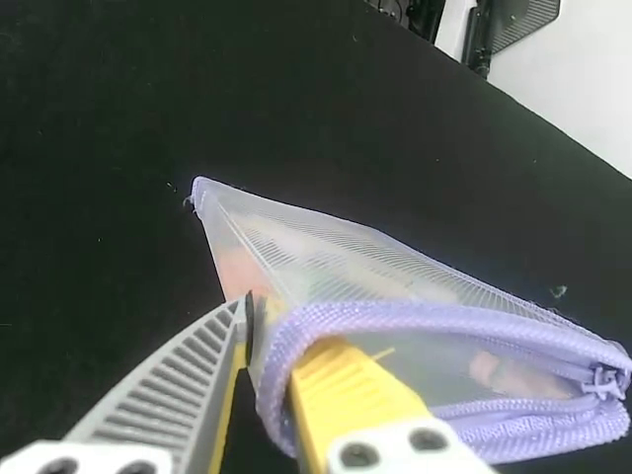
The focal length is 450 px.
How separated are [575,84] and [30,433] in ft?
3.639

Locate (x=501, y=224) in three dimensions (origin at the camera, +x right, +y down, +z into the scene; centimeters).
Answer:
(19.1, -0.6, 43.9)

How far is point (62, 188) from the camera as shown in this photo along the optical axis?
30.1 cm

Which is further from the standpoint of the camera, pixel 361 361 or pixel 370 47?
pixel 370 47

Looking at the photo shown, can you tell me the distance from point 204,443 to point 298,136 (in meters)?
0.309

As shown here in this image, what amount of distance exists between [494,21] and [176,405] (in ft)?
4.603

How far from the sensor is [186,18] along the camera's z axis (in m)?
0.348

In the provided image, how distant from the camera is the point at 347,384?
0.305ft

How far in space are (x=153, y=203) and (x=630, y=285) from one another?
0.505 m

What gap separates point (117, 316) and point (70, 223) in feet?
0.227

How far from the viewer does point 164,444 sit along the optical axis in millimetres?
78

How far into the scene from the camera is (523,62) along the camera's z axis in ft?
3.619

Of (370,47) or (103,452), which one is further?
(370,47)

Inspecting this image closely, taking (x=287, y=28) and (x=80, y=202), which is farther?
(x=287, y=28)

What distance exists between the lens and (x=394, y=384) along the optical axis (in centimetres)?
9.1

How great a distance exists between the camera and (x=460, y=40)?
47.52 inches

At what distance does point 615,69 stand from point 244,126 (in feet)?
2.917

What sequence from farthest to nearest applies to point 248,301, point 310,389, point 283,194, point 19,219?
1. point 283,194
2. point 19,219
3. point 248,301
4. point 310,389

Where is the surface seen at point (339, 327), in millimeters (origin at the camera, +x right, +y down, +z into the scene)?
(8, 23, 105)

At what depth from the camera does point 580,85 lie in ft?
3.128

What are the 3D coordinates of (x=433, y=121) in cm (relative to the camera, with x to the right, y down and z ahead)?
(12.1, -10.3, 42.4)

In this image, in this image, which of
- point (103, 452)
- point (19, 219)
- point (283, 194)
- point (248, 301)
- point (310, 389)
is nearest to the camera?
point (103, 452)

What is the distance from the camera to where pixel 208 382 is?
96 mm
